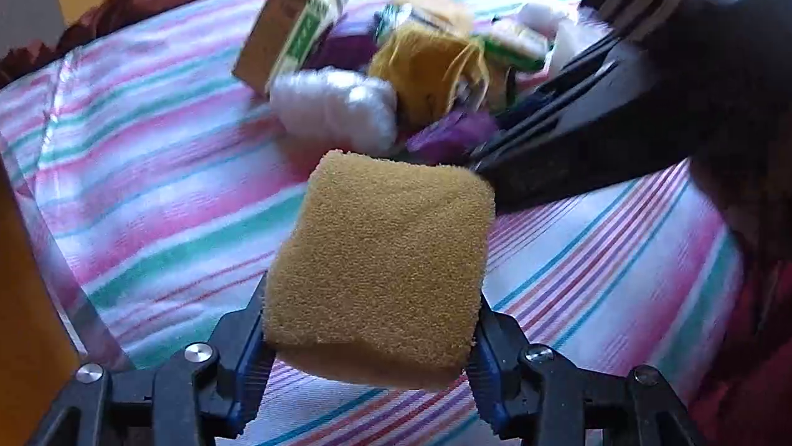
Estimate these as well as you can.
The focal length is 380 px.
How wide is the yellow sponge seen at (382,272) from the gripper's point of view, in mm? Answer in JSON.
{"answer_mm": 55}
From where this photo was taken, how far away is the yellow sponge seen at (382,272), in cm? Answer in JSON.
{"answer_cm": 9.6}
